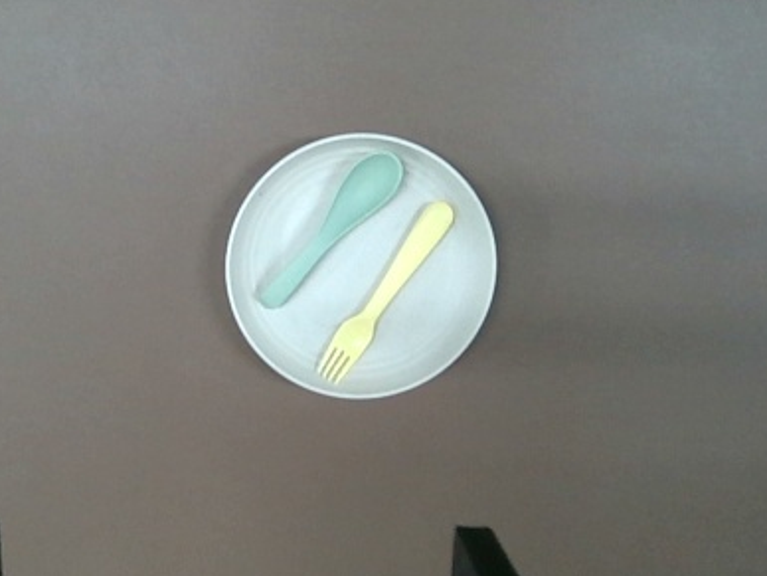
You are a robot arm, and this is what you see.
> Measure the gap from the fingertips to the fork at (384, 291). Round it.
0.43 m
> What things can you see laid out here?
I can see a green spoon and a yellow fork lying on a whitish plate, with a dark piece at the bottom edge.
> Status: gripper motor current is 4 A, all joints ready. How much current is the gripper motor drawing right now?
The gripper motor is drawing 4 A.
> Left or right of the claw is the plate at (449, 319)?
right
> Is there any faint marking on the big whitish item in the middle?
Faint concentric rings
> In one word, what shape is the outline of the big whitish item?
Round
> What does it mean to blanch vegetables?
Boil briefly, then cool in ice water
